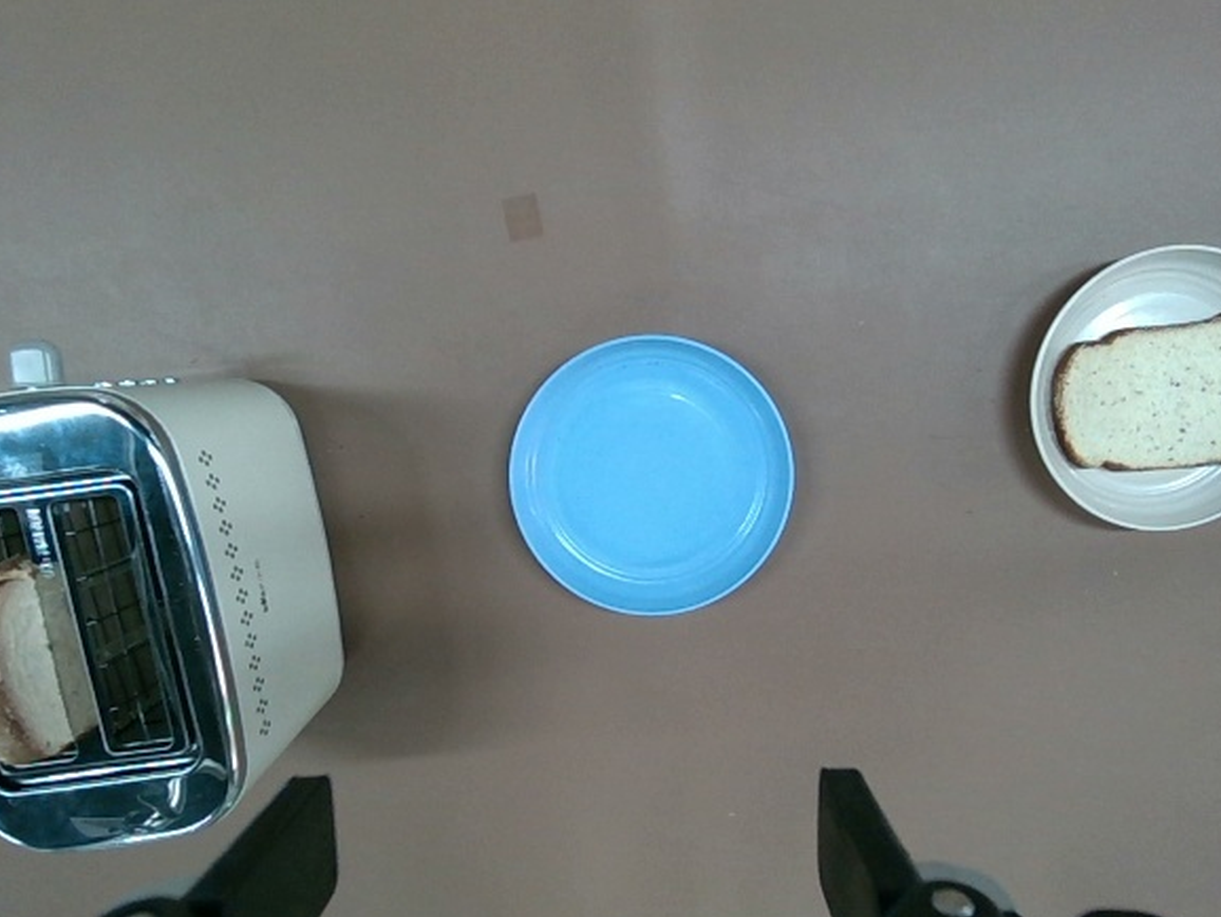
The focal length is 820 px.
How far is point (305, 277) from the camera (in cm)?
57.6
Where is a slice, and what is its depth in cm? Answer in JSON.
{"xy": [1154, 394], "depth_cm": 57.1}
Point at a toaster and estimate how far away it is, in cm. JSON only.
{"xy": [265, 567], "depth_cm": 49.1}
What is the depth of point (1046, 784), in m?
0.637
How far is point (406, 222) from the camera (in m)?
0.570
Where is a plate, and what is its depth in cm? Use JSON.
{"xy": [1167, 499], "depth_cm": 58.8}
